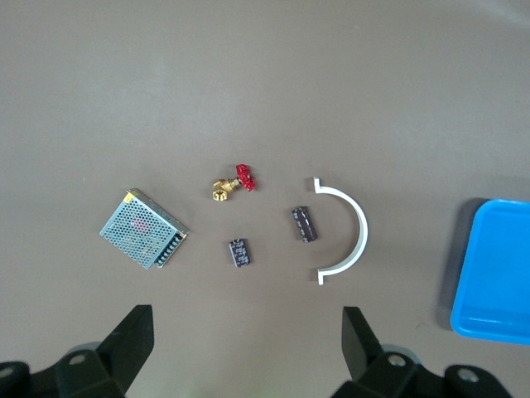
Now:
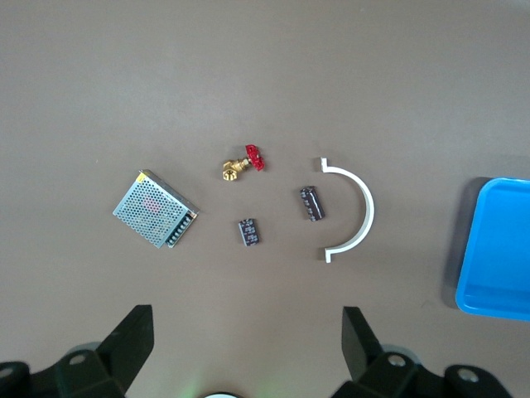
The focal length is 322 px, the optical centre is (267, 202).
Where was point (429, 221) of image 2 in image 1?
[424, 243]
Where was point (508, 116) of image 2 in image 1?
[505, 136]
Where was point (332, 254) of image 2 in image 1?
[325, 276]
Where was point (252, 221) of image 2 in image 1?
[243, 242]
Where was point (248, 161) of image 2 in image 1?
[238, 181]
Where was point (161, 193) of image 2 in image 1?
[149, 213]
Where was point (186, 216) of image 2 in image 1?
[175, 237]
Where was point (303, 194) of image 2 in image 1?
[295, 215]
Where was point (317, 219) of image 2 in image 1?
[309, 240]
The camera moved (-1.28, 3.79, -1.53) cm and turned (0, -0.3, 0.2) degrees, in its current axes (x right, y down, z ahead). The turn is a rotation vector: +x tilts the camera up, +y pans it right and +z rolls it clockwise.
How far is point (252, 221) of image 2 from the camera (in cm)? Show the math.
Same point in image 1: (243, 242)
Lens distortion: small
Corrected for the turn = (243, 242) rotated by (0, 0.3, -0.2) degrees = (245, 242)
Shift in y = 242 - 221 = 21 px
Pixels from centre = 242 - 202 = 40 px
Depth = (focal length * move down - pixels from centre * move ahead) / shift = (322 * 3.79 - 40 * (-1.53)) / 21 = (1220.38 - (-61.2)) / 21 = 1281.58 / 21 = 61.0 cm
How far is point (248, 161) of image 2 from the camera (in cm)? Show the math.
Same point in image 1: (238, 181)
Lens distortion: small
Corrected for the turn = (238, 181) rotated by (0, 0.3, -0.2) degrees = (240, 181)
Shift in y = 181 - 161 = 20 px
Pixels from centre = 181 - 202 = -21 px
Depth = (focal length * move down - pixels from centre * move ahead) / shift = (322 * 3.79 - (-21) * (-1.53)) / 20 = (1220.38 - 32.13) / 20 = 1188.25 / 20 = 59.4 cm
